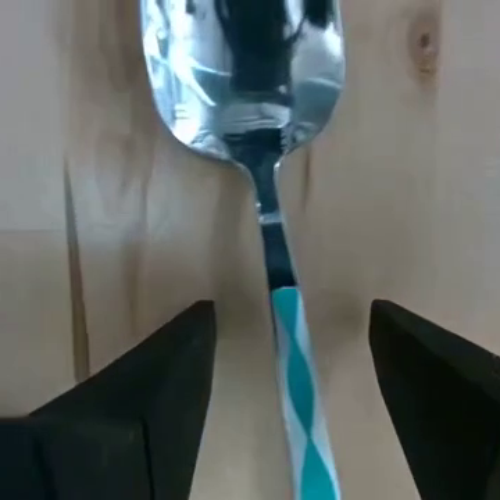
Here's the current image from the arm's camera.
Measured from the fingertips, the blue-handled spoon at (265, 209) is 2.9 cm away.
